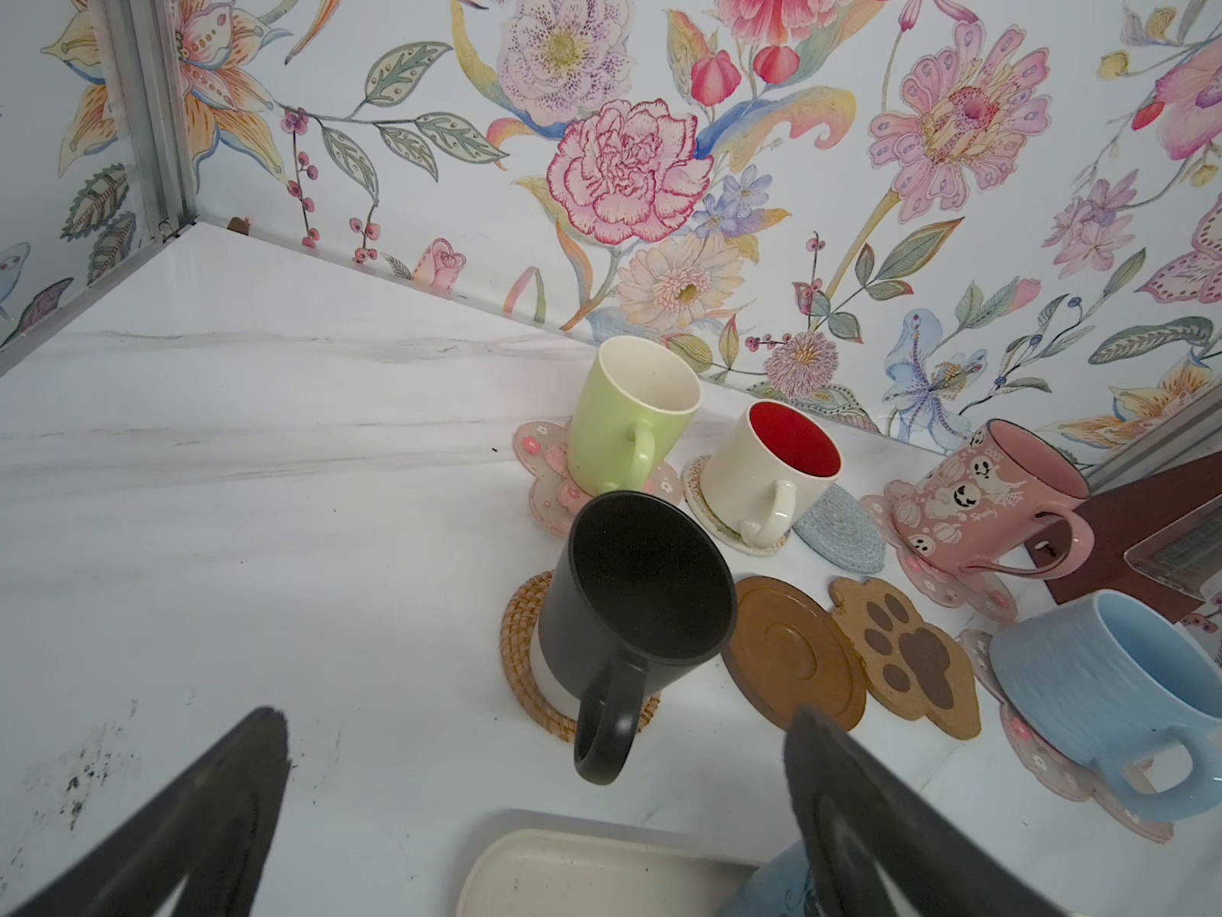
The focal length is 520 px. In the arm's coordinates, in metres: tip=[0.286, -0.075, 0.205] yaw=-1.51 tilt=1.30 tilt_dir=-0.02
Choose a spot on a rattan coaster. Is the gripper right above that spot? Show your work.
Rattan coaster: pixel (525, 603)
Where the gripper would land: (402, 913)
Gap right in the image ≈ 0.053 m
Gap up in the image ≈ 0.147 m
Image right, in the arm's axes = (cos(yaw), sin(yaw)) = (cos(-1.51), sin(-1.51)) = (0.061, -0.998)
Image up, in the arm's axes = (-sin(yaw), cos(yaw)) = (0.998, 0.061)
Move = gap right · image right + gap up · image up = 0.053 · (0.061, -0.998) + 0.147 · (0.998, 0.061) = (0.150, -0.044) m
New position = tip + move = (0.286, -0.075) + (0.150, -0.044) = (0.436, -0.119) m
Distance to move = √(0.150² + (-0.044)²) = 0.156 m
Lined up (within 0.02 m)? 0.156 ≥ 0.02, so no
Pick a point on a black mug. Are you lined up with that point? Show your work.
Black mug: pixel (617, 568)
Where the gripper would land: (402, 913)
Gap right in the image ≈ 0.091 m
Gap up in the image ≈ 0.141 m
Image right, in the arm's axes = (cos(yaw), sin(yaw)) = (cos(-1.51), sin(-1.51)) = (0.061, -0.998)
Image up, in the arm's axes = (-sin(yaw), cos(yaw)) = (0.998, 0.061)
Move = gap right · image right + gap up · image up = 0.091 · (0.061, -0.998) + 0.141 · (0.998, 0.061) = (0.146, -0.082) m
New position = tip + move = (0.286, -0.075) + (0.146, -0.082) = (0.432, -0.157) m
Distance to move = √(0.146² + (-0.082)²) = 0.167 m
Lined up (within 0.02 m)? 0.167 ≥ 0.02, so no
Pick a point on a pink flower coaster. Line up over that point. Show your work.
Pink flower coaster: pixel (541, 441)
Where the gripper would land: (402, 913)
Gap right in the image ≈ 0.065 m
Gap up in the image ≈ 0.298 m
Image right, in the arm's axes = (cos(yaw), sin(yaw)) = (cos(-1.51), sin(-1.51)) = (0.061, -0.998)
Image up, in the arm's axes = (-sin(yaw), cos(yaw)) = (0.998, 0.061)
Move = gap right · image right + gap up · image up = 0.065 · (0.061, -0.998) + 0.298 · (0.998, 0.061) = (0.301, -0.047) m
New position = tip + move = (0.286, -0.075) + (0.301, -0.047) = (0.587, -0.122) m
Distance to move = √(0.301² + (-0.047)²) = 0.305 m
Lined up already (within 0.02 m)? 0.305 ≥ 0.02, so no
